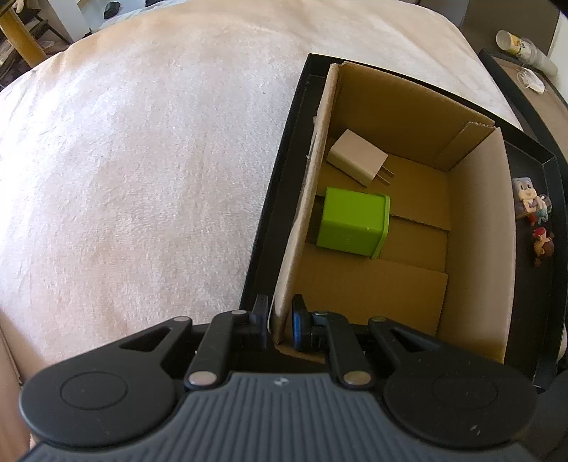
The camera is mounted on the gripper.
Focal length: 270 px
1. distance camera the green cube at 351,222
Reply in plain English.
The green cube at 351,222 appears at a camera distance of 0.179 metres.
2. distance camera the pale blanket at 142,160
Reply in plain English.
The pale blanket at 142,160 appears at a camera distance of 0.250 metres.
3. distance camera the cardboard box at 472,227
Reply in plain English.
The cardboard box at 472,227 appears at a camera distance of 0.182 metres.
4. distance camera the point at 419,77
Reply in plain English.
The point at 419,77 appears at a camera distance of 0.285 metres.
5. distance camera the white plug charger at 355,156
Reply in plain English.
The white plug charger at 355,156 appears at a camera distance of 0.217 metres.
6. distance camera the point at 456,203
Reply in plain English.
The point at 456,203 appears at a camera distance of 0.211 metres.
